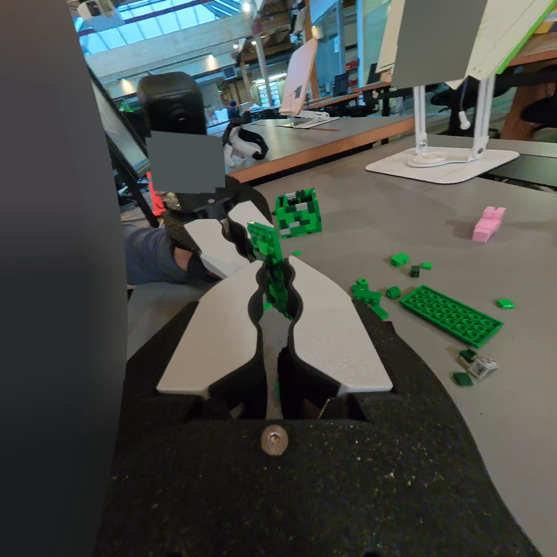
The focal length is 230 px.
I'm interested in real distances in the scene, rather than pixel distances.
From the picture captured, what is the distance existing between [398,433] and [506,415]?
0.470ft

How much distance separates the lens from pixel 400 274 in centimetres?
25.0

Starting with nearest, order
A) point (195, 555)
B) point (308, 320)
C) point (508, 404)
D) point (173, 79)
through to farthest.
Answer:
point (195, 555), point (308, 320), point (508, 404), point (173, 79)

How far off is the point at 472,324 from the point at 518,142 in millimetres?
511

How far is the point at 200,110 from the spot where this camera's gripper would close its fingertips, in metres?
0.141

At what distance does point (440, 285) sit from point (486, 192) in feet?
0.742

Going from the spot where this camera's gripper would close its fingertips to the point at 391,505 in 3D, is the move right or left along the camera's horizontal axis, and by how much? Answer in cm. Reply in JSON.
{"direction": "right", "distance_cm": 2.1}

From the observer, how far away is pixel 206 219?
200 millimetres

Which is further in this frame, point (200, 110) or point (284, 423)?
point (200, 110)

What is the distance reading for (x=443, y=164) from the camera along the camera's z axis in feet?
1.468

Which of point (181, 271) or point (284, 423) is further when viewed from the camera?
point (181, 271)

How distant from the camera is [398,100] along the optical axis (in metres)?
2.440

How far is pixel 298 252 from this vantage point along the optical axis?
330 millimetres

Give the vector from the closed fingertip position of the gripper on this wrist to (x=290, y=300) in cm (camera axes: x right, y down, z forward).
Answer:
(0.7, 1.9, -4.0)

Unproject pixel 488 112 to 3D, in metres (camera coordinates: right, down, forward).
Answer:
(0.332, -0.263, 0.370)

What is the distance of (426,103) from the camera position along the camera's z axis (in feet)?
11.935

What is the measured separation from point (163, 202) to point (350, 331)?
0.208 metres

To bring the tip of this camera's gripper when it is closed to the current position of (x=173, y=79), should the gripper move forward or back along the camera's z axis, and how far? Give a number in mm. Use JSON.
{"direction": "forward", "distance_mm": 23}

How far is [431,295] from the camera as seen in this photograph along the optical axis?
0.693 feet

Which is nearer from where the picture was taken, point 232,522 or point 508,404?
point 232,522

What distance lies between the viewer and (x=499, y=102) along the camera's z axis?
2925 mm

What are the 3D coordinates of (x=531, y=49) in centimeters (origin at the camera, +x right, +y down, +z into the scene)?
(141.2, -127.6, 130.2)

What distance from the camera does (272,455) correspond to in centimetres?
4.7

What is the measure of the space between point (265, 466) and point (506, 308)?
23.7cm

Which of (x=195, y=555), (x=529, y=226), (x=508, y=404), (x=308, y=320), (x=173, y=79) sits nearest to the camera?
(x=195, y=555)

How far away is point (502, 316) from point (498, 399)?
2.90 inches

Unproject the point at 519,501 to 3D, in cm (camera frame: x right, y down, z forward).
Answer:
(11.5, 10.7, 11.2)
